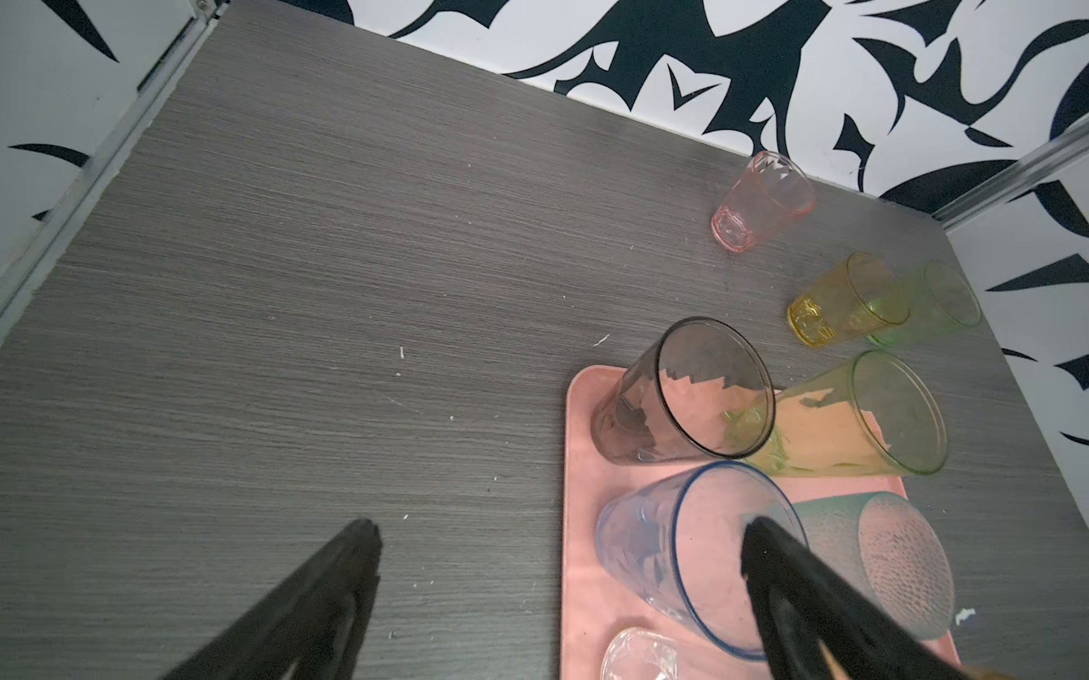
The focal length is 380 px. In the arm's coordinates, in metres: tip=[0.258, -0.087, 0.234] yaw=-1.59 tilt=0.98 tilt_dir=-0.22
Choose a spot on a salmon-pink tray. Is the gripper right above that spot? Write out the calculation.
Salmon-pink tray: at (603, 607)
Where the gripper would land: (468, 541)
Offset right in the picture ≈ 0.105 m
Offset up in the picture ≈ -0.043 m
Picture right, in the arm's axes = (cos(yaw), sin(yaw)) = (cos(-1.59), sin(-1.59)) = (-0.019, -1.000)
Picture up, in the arm's axes = (-sin(yaw), cos(yaw)) = (1.000, -0.019)
Move = offset right × picture right + offset up × picture up = 0.105 × (-0.019, -1.000) + (-0.043) × (1.000, -0.019) = (-0.045, -0.104) m
Target = tip + move = (0.258, -0.087) + (-0.045, -0.104) = (0.213, -0.191) m
Distance to move = √((-0.045)² + (-0.104)²) = 0.113 m
Lined up (within 0.02 m)? 0.113 ≥ 0.02, so no
